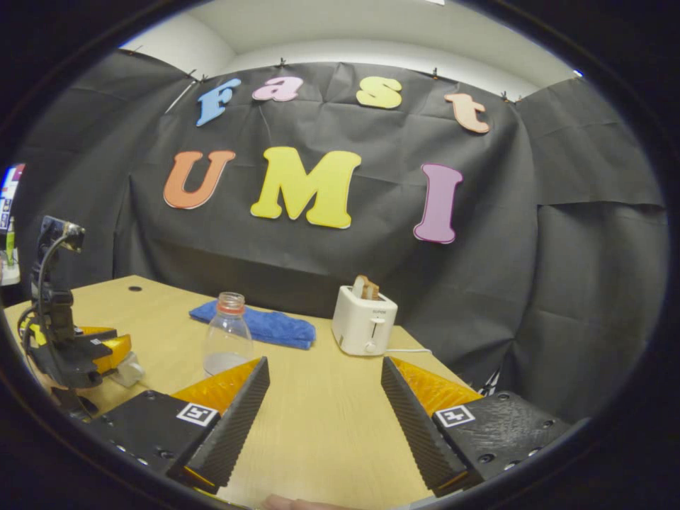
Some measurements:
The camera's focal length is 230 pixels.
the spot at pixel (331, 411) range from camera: 30 centimetres
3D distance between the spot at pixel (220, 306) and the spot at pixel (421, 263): 63 centimetres
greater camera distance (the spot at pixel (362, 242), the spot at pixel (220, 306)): the spot at pixel (362, 242)
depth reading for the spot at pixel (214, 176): 82 centimetres
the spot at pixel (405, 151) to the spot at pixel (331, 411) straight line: 89 centimetres
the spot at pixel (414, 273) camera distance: 72 centimetres
